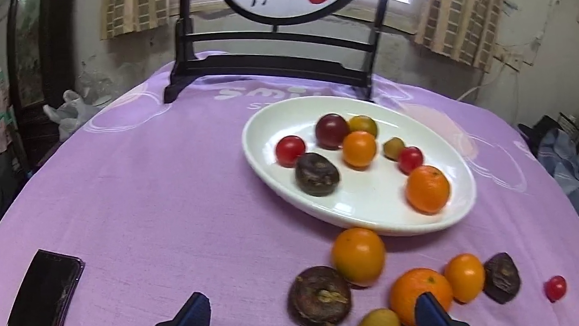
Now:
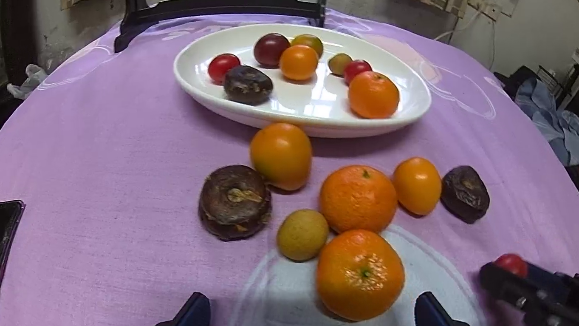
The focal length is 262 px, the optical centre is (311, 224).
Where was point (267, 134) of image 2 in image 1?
[350, 241]
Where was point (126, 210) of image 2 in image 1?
[211, 295]
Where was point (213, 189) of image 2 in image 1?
[305, 291]
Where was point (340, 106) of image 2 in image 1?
[397, 197]
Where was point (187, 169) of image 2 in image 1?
[269, 260]
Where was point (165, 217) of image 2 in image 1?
[253, 307]
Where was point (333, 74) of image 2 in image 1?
[387, 157]
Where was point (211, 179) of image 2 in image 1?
[302, 280]
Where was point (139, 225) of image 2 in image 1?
[226, 312]
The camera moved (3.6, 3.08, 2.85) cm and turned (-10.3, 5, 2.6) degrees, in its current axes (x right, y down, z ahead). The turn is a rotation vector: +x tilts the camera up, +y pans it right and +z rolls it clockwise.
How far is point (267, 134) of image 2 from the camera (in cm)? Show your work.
Match in image 1: (350, 241)
Lens distortion: small
Corrected for the turn = (350, 241) rotated by (10.3, -5, -2.6) degrees = (327, 193)
Shift in x = 327 - 267 = 60 px
Pixels from centre = 327 - 311 = 16 px
Depth = (focal length · move right - pixels from centre · move ahead) / shift = (262 · 3.6 - 16 · 2.85) / 60 = (943.2 - 45.6) / 60 = 897.6 / 60 = 15.0 cm
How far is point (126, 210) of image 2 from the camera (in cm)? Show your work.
Match in image 1: (211, 295)
Lens distortion: too large to triangulate
Depth ≈ 13.5 cm
